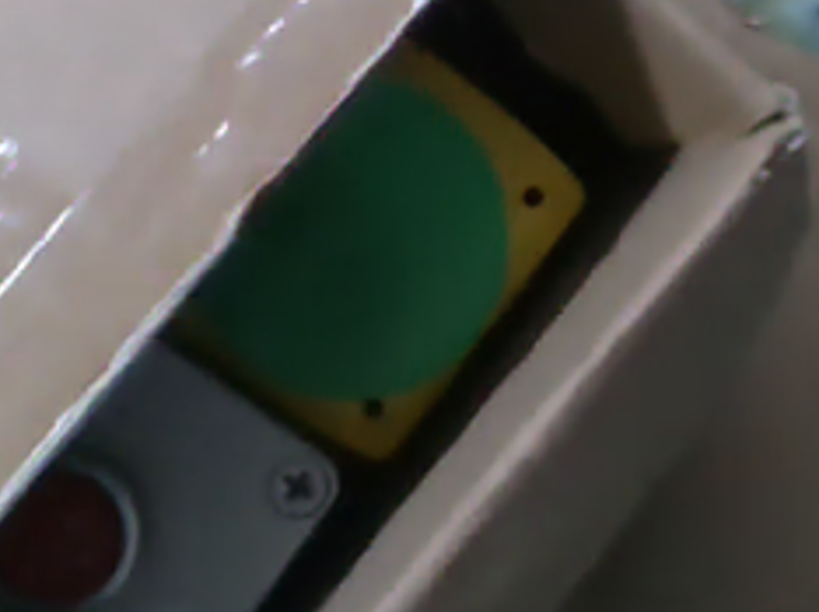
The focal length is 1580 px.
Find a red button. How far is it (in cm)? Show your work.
Pixel: (54, 554)
Endpoints: (21, 600), (109, 491)
Apparent span = √((109 − 21)² + (600 − 491)²) = 140 px
Real span ≈ 2.3 cm
Distance from the camera = focal length × real span ÷ apparent span = 1580 × 2.3 ÷ 140 = 26.0 cm
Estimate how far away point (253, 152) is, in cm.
21.1
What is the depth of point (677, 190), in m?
0.24
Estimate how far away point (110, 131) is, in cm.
21.4
